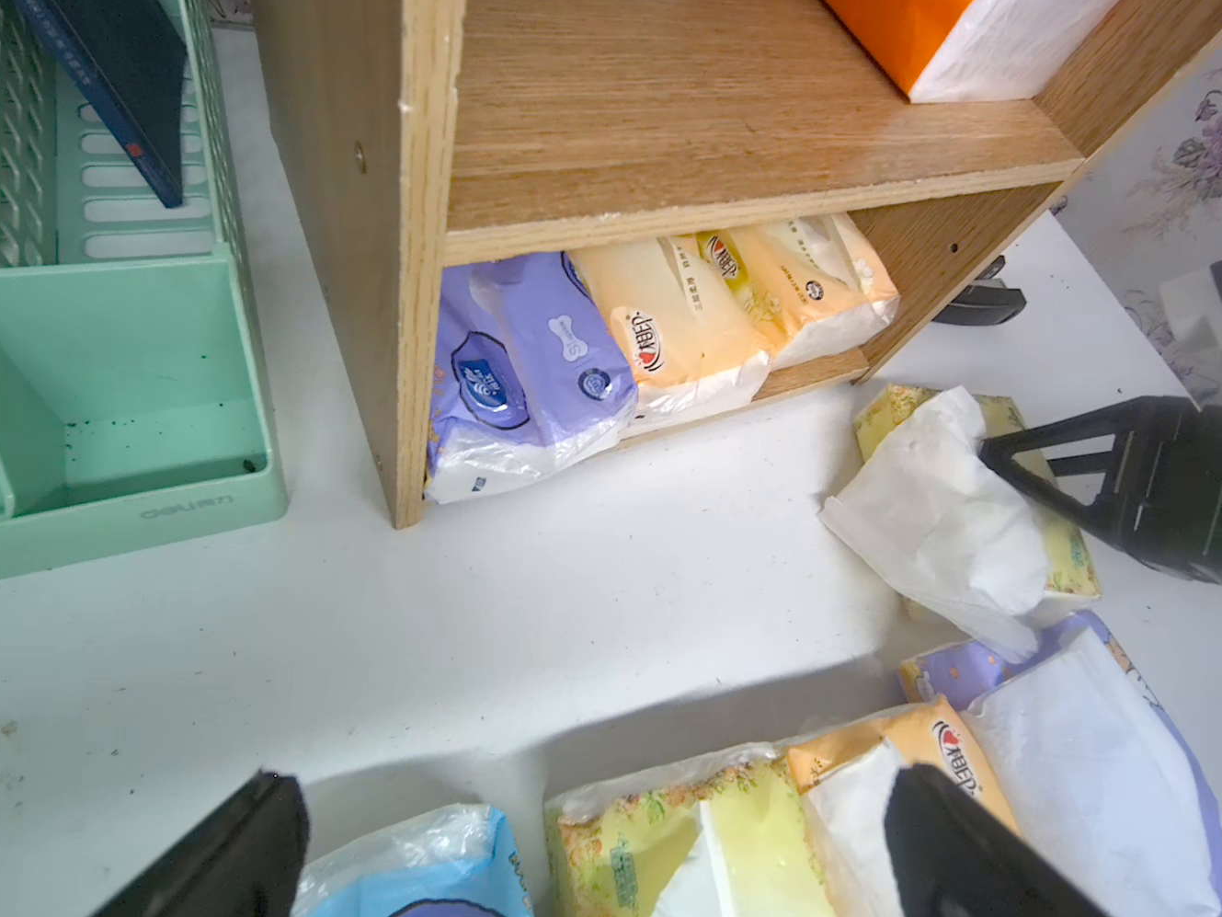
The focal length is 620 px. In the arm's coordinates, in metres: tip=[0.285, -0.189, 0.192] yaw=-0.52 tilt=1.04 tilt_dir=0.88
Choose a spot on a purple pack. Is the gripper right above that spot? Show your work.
Purple pack: at (534, 387)
Going straight down, the gripper lands at: (478, 826)
Error right in the picture ≈ 0.002 m
Error up in the picture ≈ 0.149 m
Picture right, in the arm's axes = (cos(yaw), sin(yaw)) = (cos(-0.52), sin(-0.52)) = (0.868, -0.497)
Picture up, in the arm's axes = (-sin(yaw), cos(yaw)) = (0.497, 0.868)
Move = error right · picture right + error up · picture up = 0.002 · (0.868, -0.497) + 0.149 · (0.497, 0.868) = (0.076, 0.128) m
New position = tip + move = (0.285, -0.189) + (0.076, 0.128) = (0.361, -0.061) m
Distance to move = √(0.076² + 0.128²) = 0.149 m
Lined up (within 0.02 m)? 0.149 ≥ 0.02, so no
